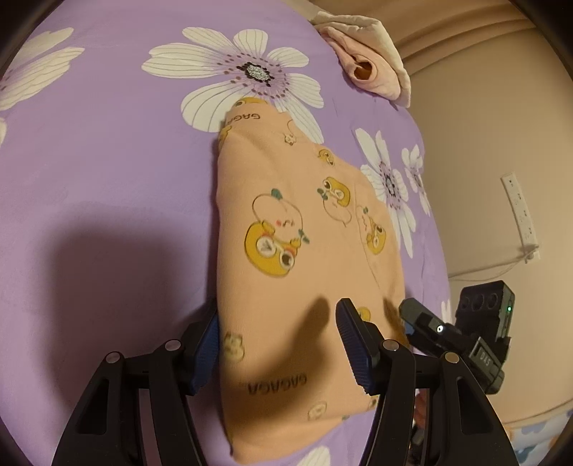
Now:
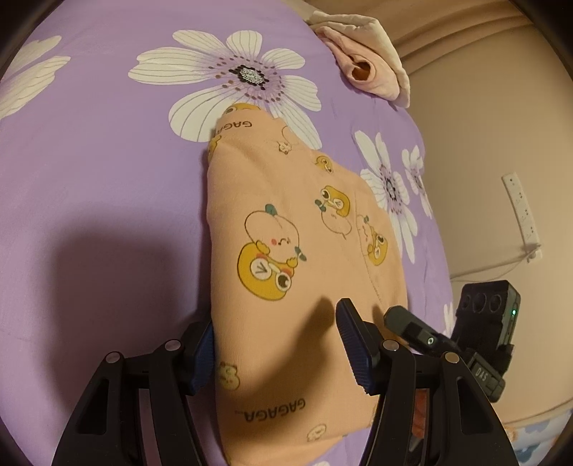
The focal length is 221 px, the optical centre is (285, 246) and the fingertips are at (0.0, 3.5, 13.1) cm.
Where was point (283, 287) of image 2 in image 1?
[287, 265]
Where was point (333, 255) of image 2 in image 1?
[333, 240]
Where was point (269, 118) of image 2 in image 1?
[275, 112]
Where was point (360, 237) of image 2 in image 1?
[360, 226]
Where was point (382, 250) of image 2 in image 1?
[380, 239]
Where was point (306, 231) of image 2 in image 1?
[308, 216]
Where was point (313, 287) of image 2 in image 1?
[314, 268]
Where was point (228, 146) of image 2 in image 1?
[238, 135]
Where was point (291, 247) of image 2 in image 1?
[295, 229]
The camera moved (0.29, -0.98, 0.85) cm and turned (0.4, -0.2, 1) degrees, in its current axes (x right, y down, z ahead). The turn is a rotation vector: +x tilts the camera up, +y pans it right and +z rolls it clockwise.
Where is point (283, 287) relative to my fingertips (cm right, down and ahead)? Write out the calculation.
Match in image 1: (287, 265)
Lens distortion: small
Without the rotation = (287, 265) rotated by (-0.4, 0.2, -1) degrees = (288, 267)
Parallax in y = 267 - 287 = -20 px
Pixels from centre = 267 - 246 = 21 px
Depth = (focal length · move down - pixels from centre · move ahead) / parallax = (221 · (-0.98) - 21 · 0.85) / (-20) = (-216.58 - 17.85) / (-20) = -234.43 / (-20) = 11.7 cm
Right of the camera = (x - centre x) · depth / focal length = (283 - 285) · 11.7 / 221 = -0.1 cm
Down from the camera = (y - centre y) · depth / focal length = (287 - 246) · 11.7 / 221 = 2.2 cm
From the fingertips = (right, down, depth) - fingertips = (-0.1, 2.2, 11.7) - (0.0, 3.5, 13.1) = (-0.1, -1.3, -1.4) cm
Is that point where the fingertips would close? maybe
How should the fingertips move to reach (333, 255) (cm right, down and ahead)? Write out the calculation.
Match in image 1: (333, 240)
Lens distortion: small
Without the rotation = (333, 240) rotated by (-0.4, 0.2, -1) degrees = (334, 241)
Parallax in y = 241 - 255 = -14 px
Pixels from centre = 241 - 246 = -5 px
Depth = (focal length · move down - pixels from centre · move ahead) / parallax = (221 · (-0.98) - (-5) · 0.85) / (-14) = (-216.58 - (-4.25)) / (-14) = -212.33 / (-14) = 15.2 cm
Right of the camera = (x - centre x) · depth / focal length = (333 - 285) · 15.2 / 221 = 3.3 cm
Down from the camera = (y - centre y) · depth / focal length = (255 - 246) · 15.2 / 221 = 0.6 cm
From the fingertips = (right, down, depth) - fingertips = (3.3, 0.6, 15.2) - (0.0, 3.5, 13.1) = (3.3, -2.9, 2.1) cm
Is that point where the fingertips would close? no
